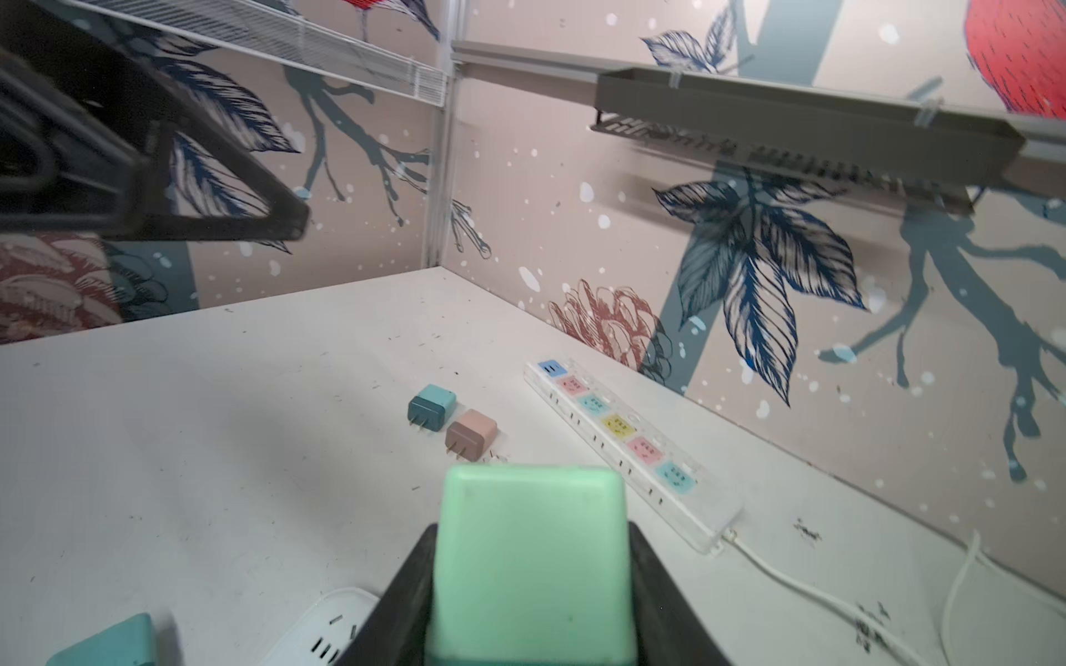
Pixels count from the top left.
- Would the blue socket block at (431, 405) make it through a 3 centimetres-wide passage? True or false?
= False.
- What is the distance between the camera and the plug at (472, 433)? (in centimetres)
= 40.3
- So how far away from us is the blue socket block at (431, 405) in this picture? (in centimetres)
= 42.6
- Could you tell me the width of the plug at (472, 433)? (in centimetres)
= 4.7
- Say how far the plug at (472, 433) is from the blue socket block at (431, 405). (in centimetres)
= 6.0
